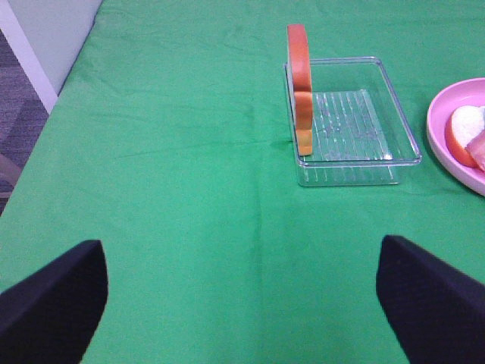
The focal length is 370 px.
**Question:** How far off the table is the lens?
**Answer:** It's 360mm up.

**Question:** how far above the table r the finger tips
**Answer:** The drop is 247mm.

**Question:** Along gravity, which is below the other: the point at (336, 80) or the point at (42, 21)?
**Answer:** It's the point at (336, 80).

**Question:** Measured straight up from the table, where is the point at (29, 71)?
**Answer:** Its height is 34mm.

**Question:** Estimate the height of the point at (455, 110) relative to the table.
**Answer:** Its height is 18mm.

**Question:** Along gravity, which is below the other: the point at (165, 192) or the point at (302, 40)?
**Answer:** The point at (165, 192) is lower.

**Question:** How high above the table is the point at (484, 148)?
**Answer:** It's 35mm up.

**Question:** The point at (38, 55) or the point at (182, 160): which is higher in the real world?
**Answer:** It's the point at (38, 55).

